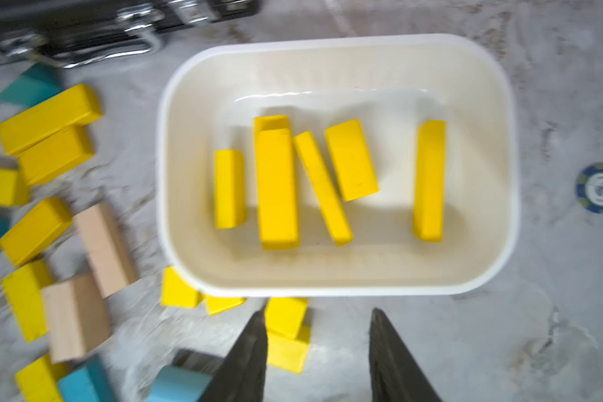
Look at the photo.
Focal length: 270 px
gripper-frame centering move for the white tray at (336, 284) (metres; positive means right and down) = (0.01, 0.06)
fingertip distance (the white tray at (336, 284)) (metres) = 0.10
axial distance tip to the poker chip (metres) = 0.14
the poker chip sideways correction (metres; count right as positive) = 0.24
